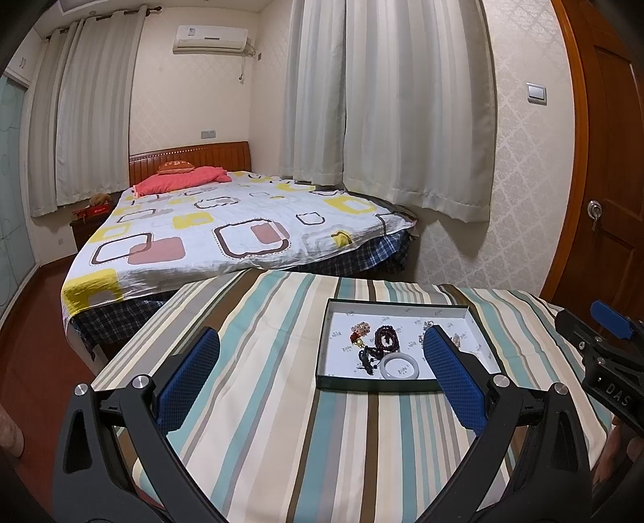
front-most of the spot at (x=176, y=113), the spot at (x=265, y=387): spot at (x=265, y=387)
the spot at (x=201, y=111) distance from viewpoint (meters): 2.11
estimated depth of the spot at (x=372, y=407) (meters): 0.32
